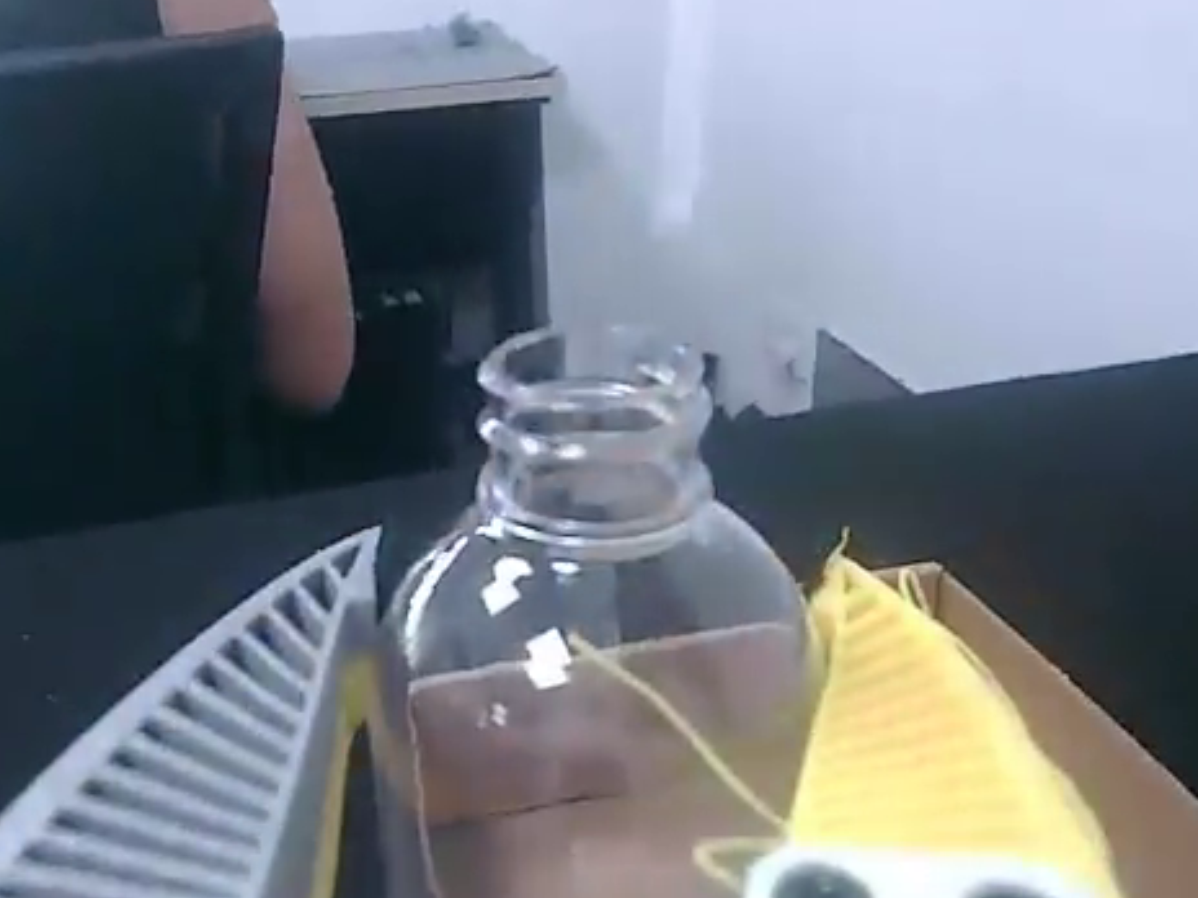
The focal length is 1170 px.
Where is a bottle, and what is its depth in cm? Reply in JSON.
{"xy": [600, 633], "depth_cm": 10.5}
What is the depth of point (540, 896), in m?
0.105
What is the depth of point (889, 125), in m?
1.271
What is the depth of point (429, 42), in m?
2.047
